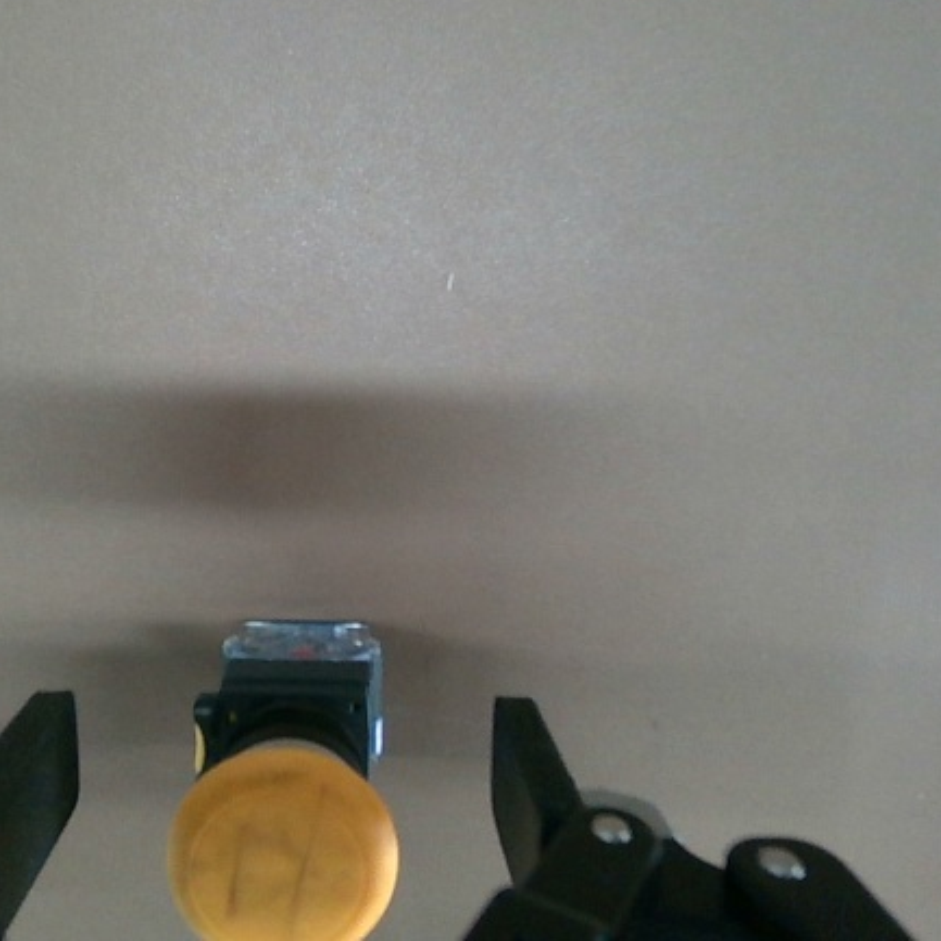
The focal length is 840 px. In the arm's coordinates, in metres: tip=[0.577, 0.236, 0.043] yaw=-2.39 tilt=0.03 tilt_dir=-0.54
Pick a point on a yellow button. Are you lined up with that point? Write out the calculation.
Yellow button: pixel (285, 844)
Going straight down, the gripper lands at: (291, 728)
Error right in the picture ≈ 0.000 m
Error up in the picture ≈ -0.007 m
Picture right, in the arm's axes = (cos(yaw), sin(yaw)) = (cos(-2.39), sin(-2.39)) = (-0.731, -0.683)
Picture up, in the arm's axes = (-sin(yaw), cos(yaw)) = (0.683, -0.731)
Move = error right × picture right + error up × picture up = 0.000 × (-0.731, -0.683) + (-0.007) × (0.683, -0.731) = (-0.005, 0.005) m
Target = tip + move = (0.577, 0.236) + (-0.005, 0.005) = (0.572, 0.241) m
Length of the move = √((-0.005)² + 0.005²) = 0.007 m
Lined up (within 0.02 m)? 0.007 < 0.02, so yes
